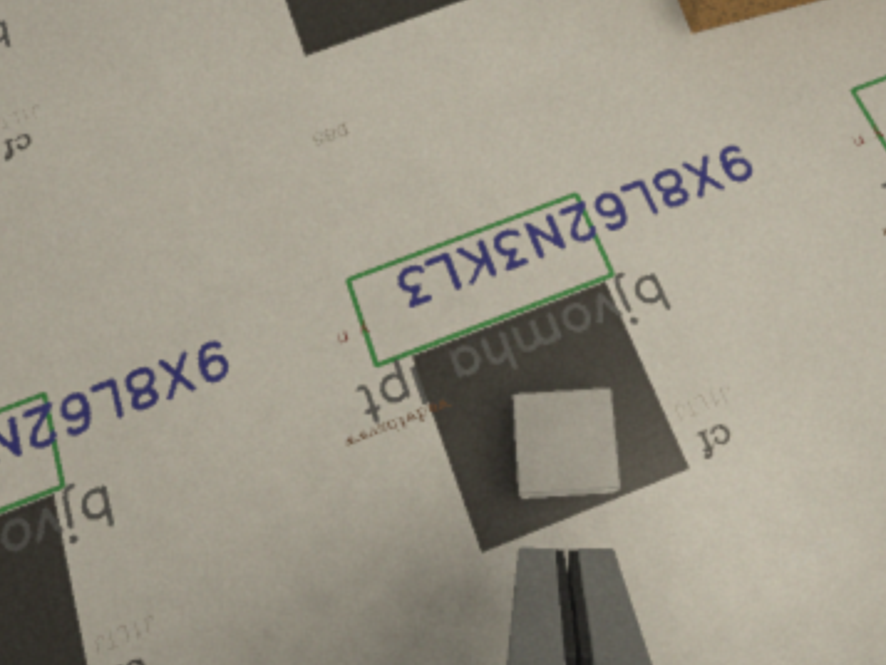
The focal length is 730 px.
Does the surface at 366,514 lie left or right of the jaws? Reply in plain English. Looks like left.
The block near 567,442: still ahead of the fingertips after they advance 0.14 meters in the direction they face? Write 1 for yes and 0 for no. 0
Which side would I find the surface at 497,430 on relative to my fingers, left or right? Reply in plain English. That's left.
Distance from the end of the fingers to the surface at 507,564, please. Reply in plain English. About 0.076 meters.
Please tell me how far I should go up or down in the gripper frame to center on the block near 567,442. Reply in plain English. Roughly 0.008 meters up.
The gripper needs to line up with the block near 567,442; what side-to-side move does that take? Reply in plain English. Best guess: 0.004 meters to the right.
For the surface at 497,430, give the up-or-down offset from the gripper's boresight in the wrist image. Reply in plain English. Jog 0.001 meters up.
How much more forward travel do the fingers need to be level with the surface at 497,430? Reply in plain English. 0.085 meters from the fingertips.
